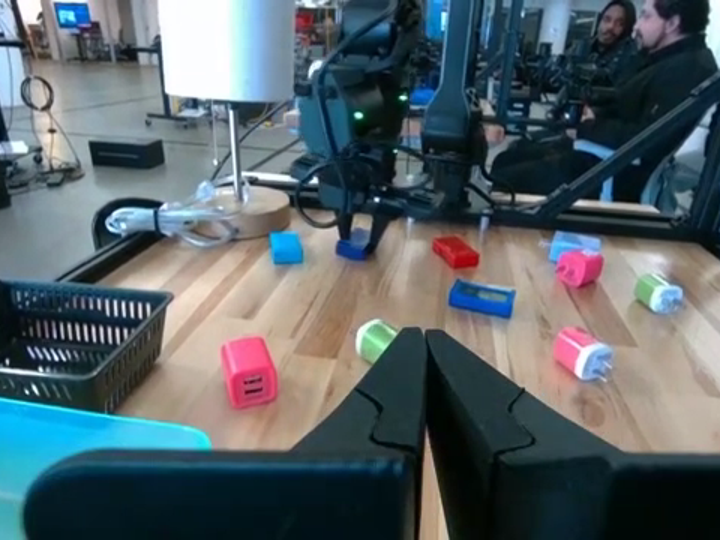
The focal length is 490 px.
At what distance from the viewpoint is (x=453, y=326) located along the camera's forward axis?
1.503 feet

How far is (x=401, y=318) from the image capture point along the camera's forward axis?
467 mm

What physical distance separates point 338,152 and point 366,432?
0.419m

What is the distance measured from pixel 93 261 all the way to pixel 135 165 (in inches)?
147.84

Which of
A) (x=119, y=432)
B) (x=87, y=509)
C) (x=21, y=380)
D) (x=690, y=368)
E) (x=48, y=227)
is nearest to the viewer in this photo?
(x=87, y=509)

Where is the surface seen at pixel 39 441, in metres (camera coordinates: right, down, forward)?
(-0.166, 0.089, 0.254)

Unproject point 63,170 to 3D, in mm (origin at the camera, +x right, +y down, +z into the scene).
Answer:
(-2166, -730, 3612)

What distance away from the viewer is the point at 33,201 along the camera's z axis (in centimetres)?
321.0

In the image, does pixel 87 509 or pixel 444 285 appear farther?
pixel 444 285

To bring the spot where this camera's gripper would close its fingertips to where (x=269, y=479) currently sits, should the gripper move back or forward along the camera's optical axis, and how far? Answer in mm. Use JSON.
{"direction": "back", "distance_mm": 74}

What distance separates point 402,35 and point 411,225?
299 millimetres

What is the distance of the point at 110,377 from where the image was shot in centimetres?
31.7

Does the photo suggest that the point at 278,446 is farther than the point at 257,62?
No

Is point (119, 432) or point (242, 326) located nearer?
point (119, 432)

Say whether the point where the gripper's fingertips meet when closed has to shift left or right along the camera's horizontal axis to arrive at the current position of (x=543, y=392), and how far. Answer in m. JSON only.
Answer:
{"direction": "right", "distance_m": 0.130}

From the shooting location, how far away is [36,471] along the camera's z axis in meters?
0.262

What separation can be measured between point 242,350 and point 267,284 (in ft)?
0.577

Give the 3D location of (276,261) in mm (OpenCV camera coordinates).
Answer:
(-97, -10, 573)

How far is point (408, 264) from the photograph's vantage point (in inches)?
22.90

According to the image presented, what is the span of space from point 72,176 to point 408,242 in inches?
148.86

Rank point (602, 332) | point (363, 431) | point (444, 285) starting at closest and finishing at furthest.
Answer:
point (363, 431) < point (602, 332) < point (444, 285)

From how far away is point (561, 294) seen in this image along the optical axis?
1.715 ft

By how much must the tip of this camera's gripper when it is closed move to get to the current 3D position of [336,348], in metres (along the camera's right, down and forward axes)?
(-0.034, 0.048, 0.311)

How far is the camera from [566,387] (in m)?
0.379

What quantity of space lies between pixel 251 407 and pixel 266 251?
0.287 m

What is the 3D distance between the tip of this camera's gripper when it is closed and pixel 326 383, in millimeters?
279

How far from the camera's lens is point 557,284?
54.6 centimetres
